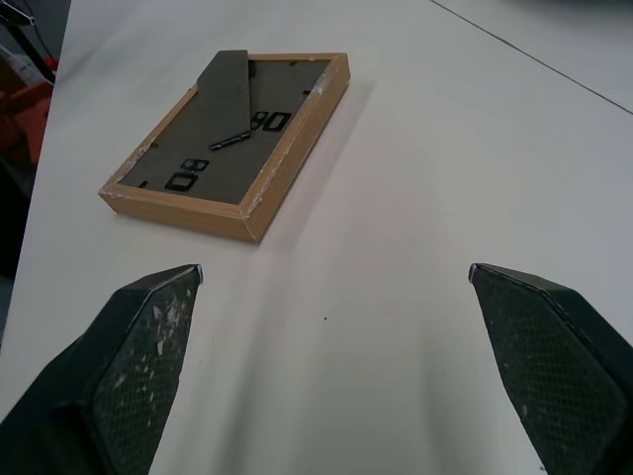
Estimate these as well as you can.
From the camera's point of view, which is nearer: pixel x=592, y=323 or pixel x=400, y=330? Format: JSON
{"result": "pixel x=592, y=323"}

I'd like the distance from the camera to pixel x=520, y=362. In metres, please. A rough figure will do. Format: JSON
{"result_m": 0.08}

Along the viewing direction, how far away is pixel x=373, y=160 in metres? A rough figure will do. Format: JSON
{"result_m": 0.23}

